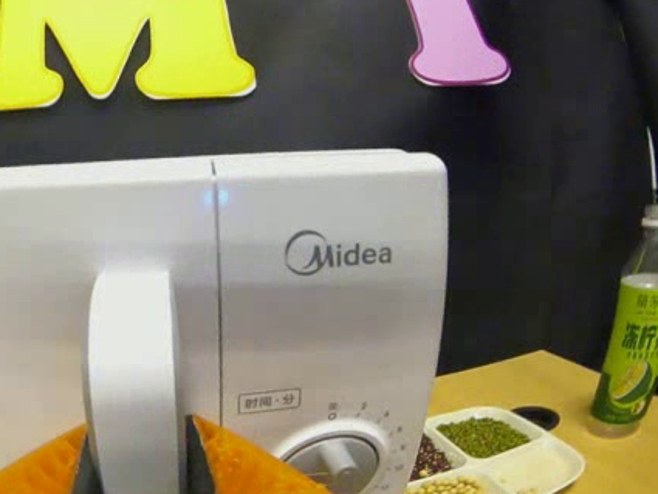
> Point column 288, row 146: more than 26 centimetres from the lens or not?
Yes.
